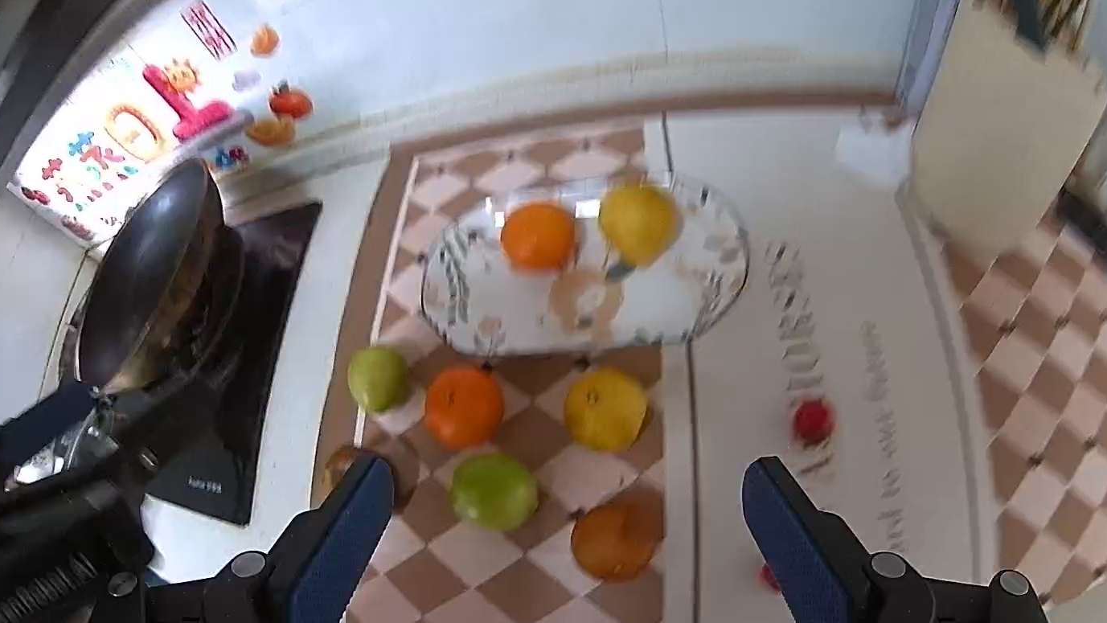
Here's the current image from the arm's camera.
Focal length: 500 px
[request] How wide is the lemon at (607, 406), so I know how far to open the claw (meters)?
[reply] That'd be about 0.054 m.
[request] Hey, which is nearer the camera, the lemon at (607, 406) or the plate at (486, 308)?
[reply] The lemon.
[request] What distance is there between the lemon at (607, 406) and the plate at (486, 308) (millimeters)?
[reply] It comes to 158 mm.
